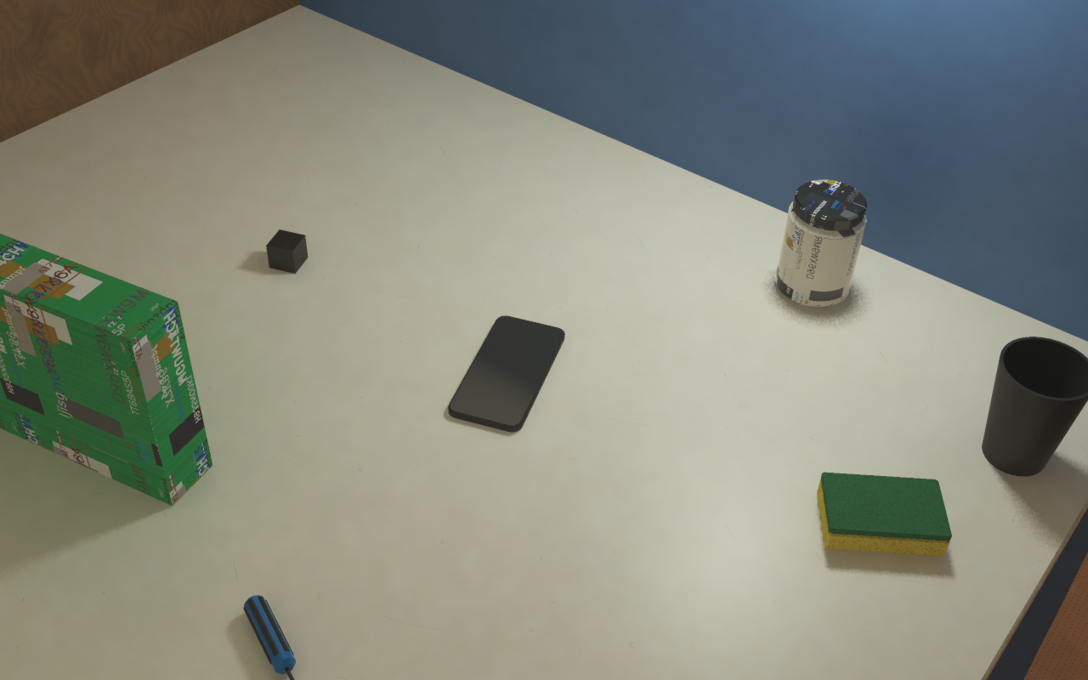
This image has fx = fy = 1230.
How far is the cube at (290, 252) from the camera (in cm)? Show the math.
True size ≈ 4.4 cm
Endpoints: (266, 246), (307, 256)
Size in the image = √((307 - 266)² + (256 - 246)²) = 42 px
Depth = focal length × true size / size in the image = 1230 × 4.4 / 42 = 128.9 cm
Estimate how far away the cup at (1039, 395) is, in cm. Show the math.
True size ≈ 12.3 cm
Endpoints: (1024, 476), (1051, 339)
Size in the image = √((1051 - 1024)² + (476 - 339)²) = 140 px
Depth = focal length × true size / size in the image = 1230 × 12.3 / 140 = 108.1 cm
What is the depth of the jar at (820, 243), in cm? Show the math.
True size ≈ 12.8 cm
Endpoints: (807, 305), (834, 181)
Size in the image = √((834 - 807)² + (305 - 181)²) = 127 px
Depth = focal length × true size / size in the image = 1230 × 12.8 / 127 = 124.0 cm
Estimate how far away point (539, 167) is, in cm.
145.0
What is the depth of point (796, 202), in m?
1.214
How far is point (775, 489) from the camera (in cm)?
107.6
